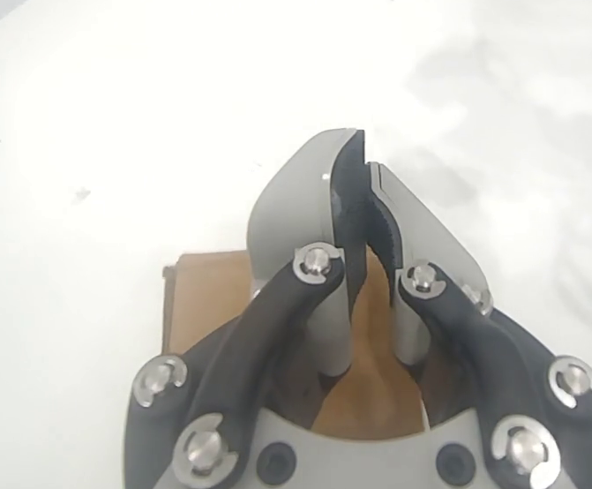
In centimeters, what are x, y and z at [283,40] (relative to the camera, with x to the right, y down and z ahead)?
(-1.1, -14.9, 29.6)

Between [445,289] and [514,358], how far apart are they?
0.019 metres

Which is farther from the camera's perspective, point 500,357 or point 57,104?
point 57,104

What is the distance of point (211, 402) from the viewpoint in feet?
0.239

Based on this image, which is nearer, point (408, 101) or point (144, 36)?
point (408, 101)

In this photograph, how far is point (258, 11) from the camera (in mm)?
310

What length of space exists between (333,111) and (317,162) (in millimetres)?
169

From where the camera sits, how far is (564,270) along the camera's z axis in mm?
211

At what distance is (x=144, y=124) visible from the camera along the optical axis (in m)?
0.286

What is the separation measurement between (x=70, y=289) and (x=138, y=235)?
44 mm

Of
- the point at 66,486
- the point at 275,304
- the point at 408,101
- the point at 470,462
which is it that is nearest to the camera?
the point at 470,462

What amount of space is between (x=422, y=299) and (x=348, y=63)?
9.35 inches

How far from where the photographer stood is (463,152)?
243 mm

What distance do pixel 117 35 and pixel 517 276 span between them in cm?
32.6

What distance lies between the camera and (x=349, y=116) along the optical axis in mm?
264

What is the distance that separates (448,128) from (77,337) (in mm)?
238

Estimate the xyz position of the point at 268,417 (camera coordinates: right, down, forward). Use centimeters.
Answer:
(-0.4, 2.6, 7.1)

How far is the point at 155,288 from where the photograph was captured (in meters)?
0.246

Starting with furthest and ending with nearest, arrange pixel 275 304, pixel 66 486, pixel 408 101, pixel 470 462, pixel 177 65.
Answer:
1. pixel 177 65
2. pixel 408 101
3. pixel 66 486
4. pixel 275 304
5. pixel 470 462

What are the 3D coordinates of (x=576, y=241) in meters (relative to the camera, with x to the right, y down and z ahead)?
(0.155, 0.001, 0.215)

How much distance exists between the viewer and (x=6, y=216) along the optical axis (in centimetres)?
27.7

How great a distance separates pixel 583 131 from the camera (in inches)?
9.25

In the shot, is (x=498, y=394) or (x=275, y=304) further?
(x=275, y=304)
